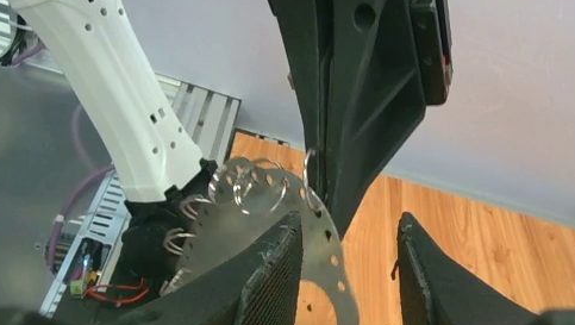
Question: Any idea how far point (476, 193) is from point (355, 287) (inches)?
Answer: approximately 15 inches

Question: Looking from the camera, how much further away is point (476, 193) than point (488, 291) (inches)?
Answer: approximately 32 inches

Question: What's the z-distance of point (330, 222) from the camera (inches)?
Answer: approximately 7 inches

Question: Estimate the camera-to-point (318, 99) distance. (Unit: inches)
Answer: approximately 7 inches

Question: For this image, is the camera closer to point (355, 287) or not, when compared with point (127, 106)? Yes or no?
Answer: no

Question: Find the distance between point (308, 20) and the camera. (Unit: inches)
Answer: approximately 7 inches

